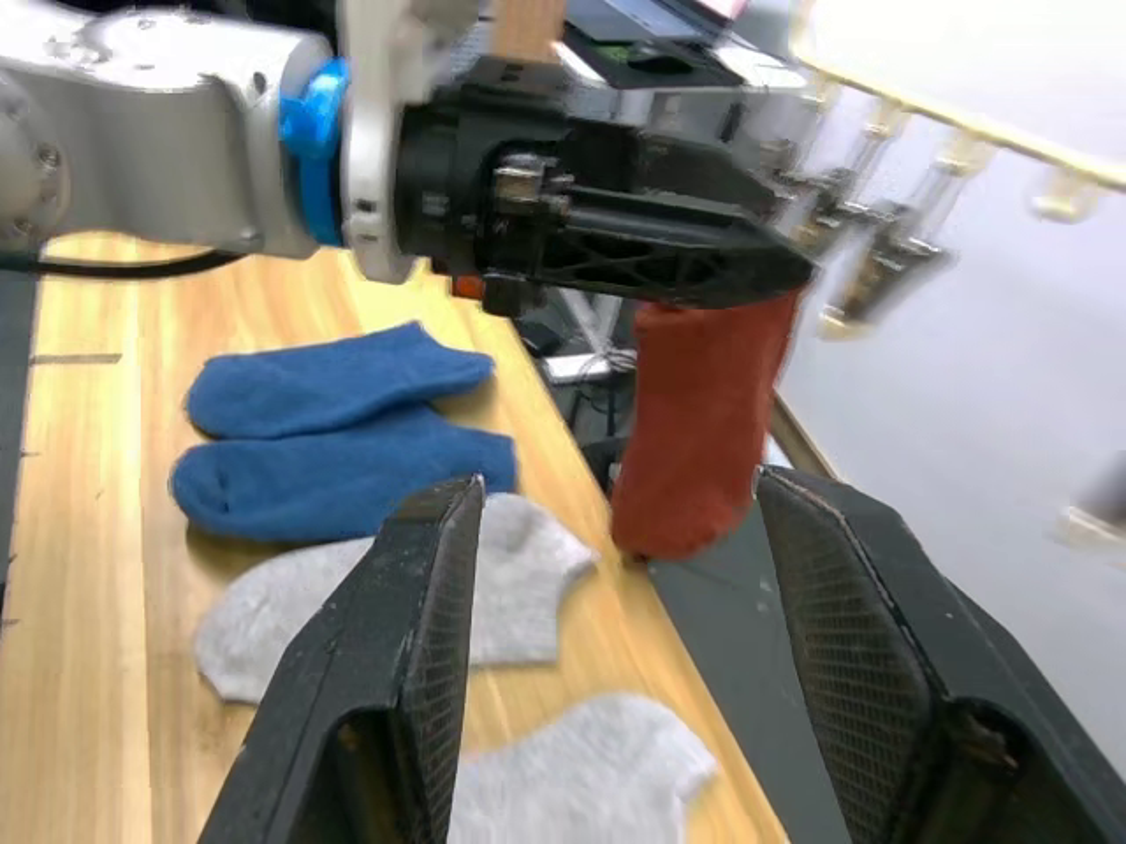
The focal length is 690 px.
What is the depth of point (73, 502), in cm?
35.4
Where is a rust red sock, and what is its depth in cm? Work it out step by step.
Position in the image: (699, 426)
Endpoints: (636, 413), (767, 431)
Apparent span = sqrt((767 - 636)**2 + (431 - 413)**2) = 132 px
True span ~ 6.8 cm
Depth = focal length * true span / apparent span = 690 * 6.8 / 132 = 35.5 cm
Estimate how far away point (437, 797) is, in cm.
7.0
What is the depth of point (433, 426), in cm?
43.0
